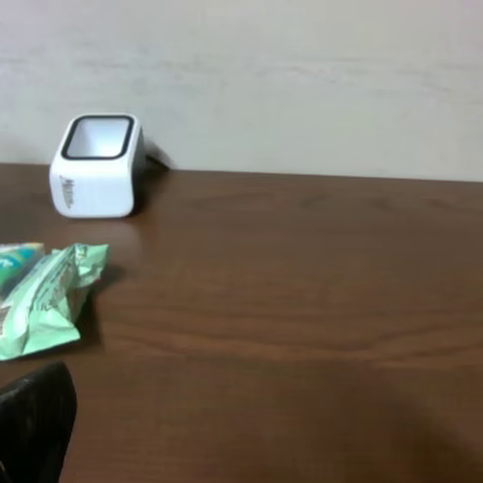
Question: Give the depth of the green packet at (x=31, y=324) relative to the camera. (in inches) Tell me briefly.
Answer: Depth: 11.7 inches.

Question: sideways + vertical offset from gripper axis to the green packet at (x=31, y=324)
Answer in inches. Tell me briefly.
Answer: Move 7.0 inches left and 4.2 inches down.

